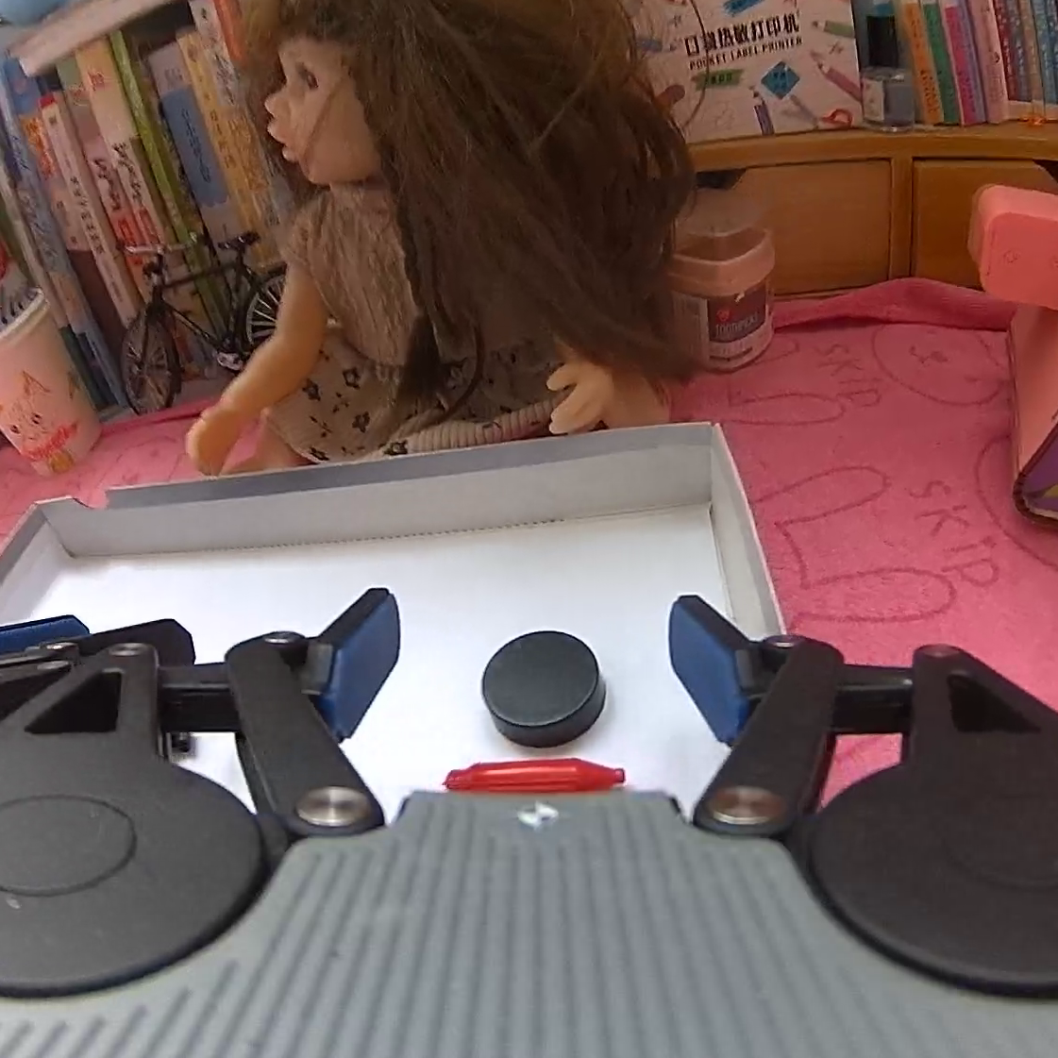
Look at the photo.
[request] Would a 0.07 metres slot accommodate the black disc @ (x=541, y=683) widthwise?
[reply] yes
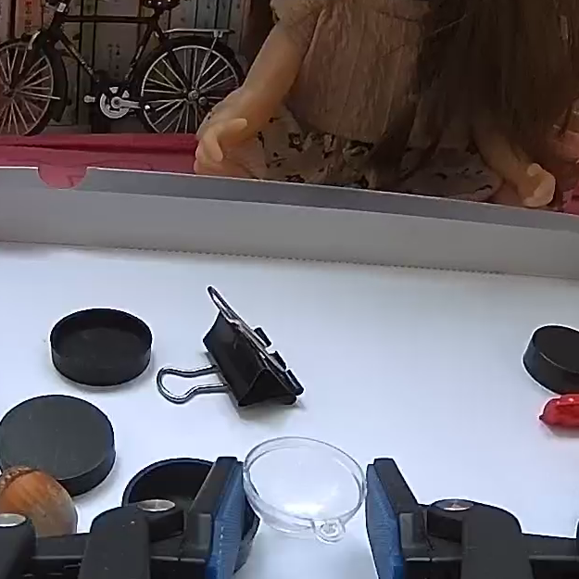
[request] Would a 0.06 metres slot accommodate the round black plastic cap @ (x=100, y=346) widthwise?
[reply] yes
